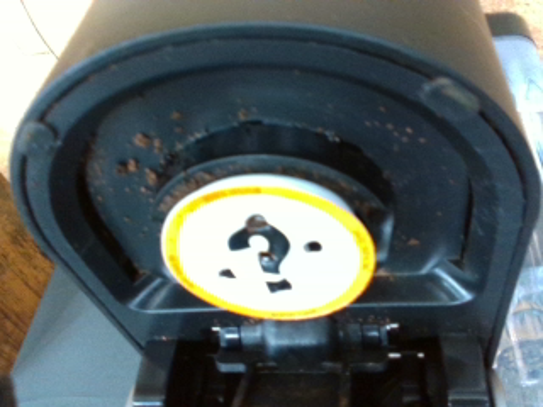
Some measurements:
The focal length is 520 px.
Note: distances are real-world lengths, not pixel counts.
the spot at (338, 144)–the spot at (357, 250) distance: 2.5 cm.
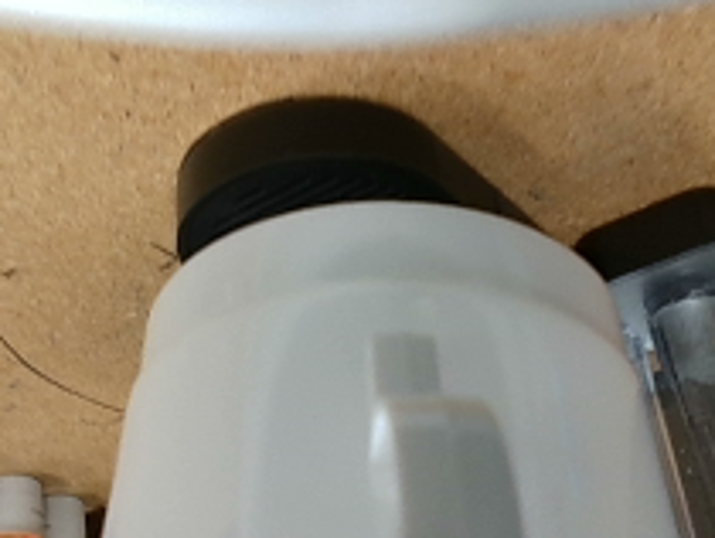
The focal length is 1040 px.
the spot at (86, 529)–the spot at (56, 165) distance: 41.1 cm.
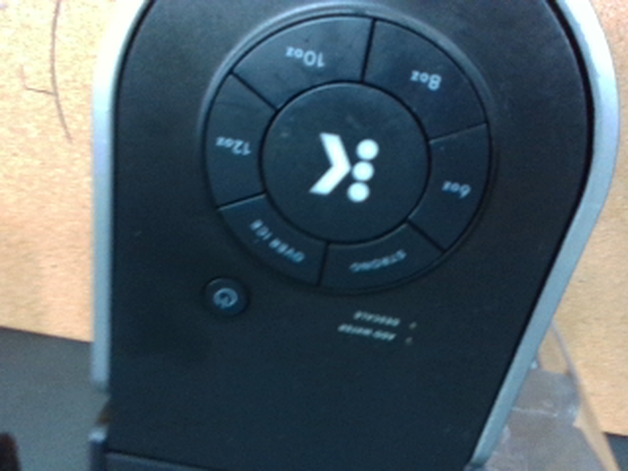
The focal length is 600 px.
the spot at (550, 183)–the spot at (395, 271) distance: 4.2 cm.
